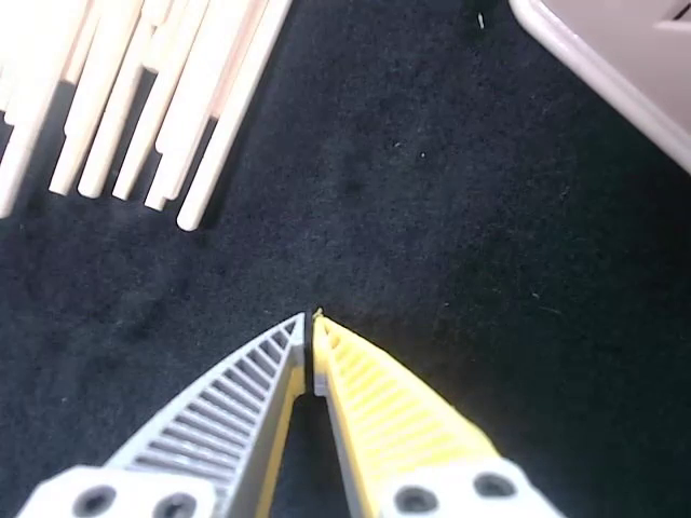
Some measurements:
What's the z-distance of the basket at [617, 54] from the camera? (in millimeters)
Looks like 141 mm.

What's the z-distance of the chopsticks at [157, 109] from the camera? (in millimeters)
Looks like 161 mm.

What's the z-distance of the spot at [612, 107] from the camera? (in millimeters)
Looks like 143 mm.

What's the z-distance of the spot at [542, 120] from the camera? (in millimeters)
Looks like 145 mm.

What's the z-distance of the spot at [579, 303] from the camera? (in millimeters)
Looks like 142 mm.

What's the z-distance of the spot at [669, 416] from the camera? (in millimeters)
Looks like 137 mm.

